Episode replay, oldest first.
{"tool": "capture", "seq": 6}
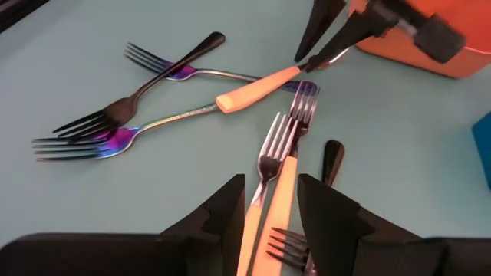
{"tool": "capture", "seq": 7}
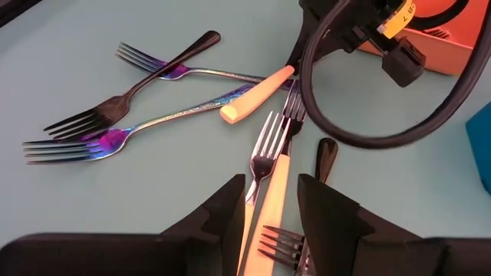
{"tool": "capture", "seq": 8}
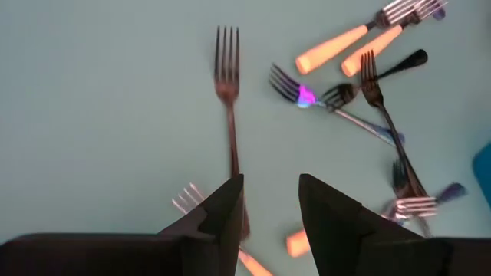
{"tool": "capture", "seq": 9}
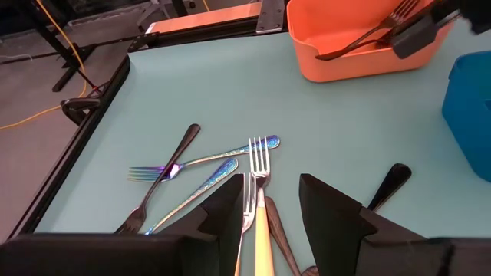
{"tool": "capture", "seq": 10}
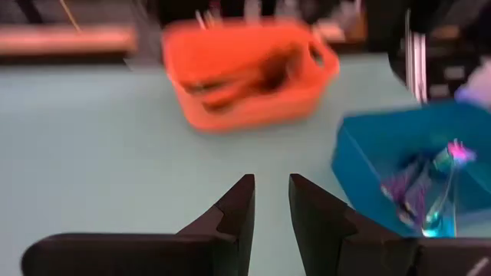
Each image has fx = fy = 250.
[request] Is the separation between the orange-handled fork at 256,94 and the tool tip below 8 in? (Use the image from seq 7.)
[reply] Yep.
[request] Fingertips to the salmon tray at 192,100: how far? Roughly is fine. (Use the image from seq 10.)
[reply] Something like 7 in.
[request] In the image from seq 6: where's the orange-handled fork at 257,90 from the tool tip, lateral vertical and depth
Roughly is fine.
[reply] Estimate: 0 in to the left, 1 in up and 6 in forward.
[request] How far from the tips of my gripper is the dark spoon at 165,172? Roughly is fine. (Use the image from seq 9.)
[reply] It's 10 in.
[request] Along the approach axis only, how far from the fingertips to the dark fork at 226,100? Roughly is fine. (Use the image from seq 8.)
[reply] 6 in along the approach axis.
